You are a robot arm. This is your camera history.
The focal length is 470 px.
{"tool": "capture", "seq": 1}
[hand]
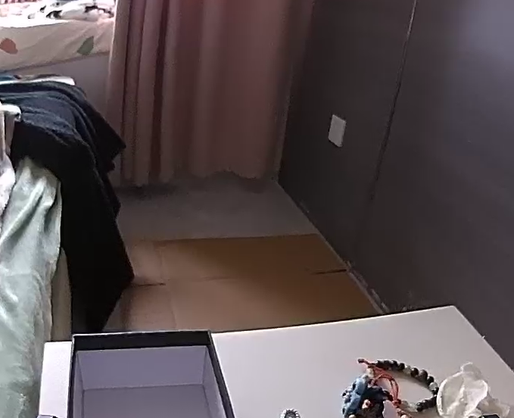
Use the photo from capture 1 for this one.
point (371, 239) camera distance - 1.3 m
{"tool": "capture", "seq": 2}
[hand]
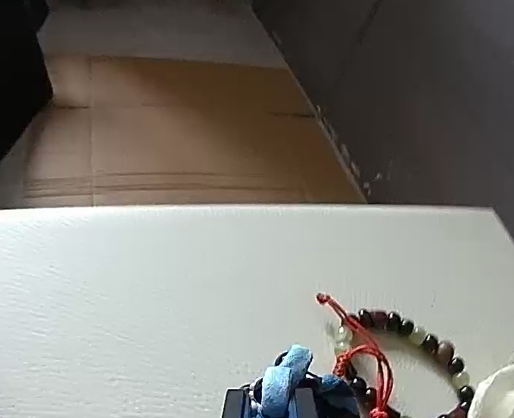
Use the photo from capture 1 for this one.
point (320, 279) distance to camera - 1.3 m
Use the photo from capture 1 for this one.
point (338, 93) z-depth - 1.5 m
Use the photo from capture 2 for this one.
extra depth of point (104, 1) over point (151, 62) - 0.2 m
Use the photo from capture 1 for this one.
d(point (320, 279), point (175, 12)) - 1.0 m
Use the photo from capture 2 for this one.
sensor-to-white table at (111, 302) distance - 0.2 m
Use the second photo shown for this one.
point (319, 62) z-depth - 1.2 m
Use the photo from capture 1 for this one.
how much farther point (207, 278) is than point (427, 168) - 0.2 m
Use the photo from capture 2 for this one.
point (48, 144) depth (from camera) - 0.9 m
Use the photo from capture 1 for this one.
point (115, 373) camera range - 0.3 m
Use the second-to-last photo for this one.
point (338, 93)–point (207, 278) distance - 0.7 m
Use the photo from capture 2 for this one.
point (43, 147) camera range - 0.9 m
